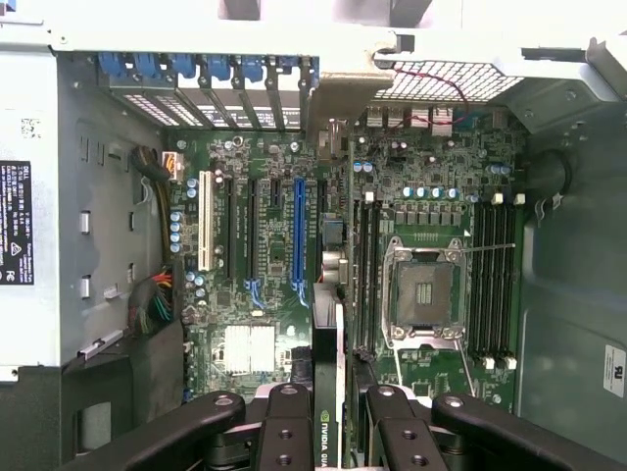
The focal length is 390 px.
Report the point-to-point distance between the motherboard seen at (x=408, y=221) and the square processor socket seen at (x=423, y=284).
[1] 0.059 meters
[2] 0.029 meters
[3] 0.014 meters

[1]

